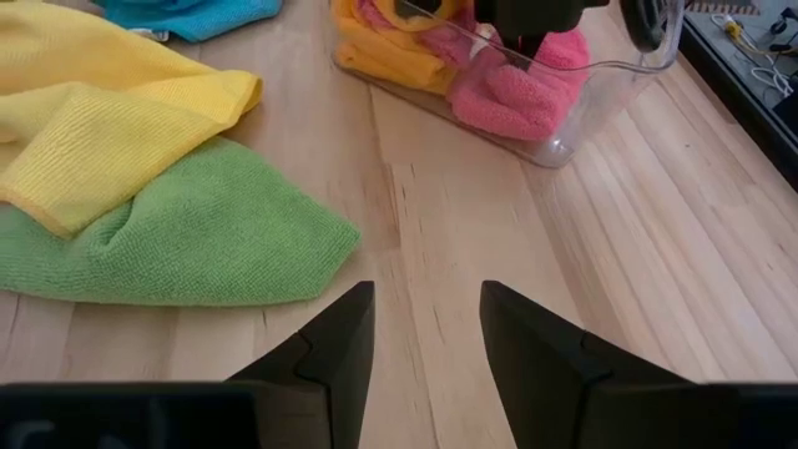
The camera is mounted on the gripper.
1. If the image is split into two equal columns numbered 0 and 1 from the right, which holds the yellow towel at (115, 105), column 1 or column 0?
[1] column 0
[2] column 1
2
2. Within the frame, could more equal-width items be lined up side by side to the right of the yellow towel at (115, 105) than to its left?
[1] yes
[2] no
1
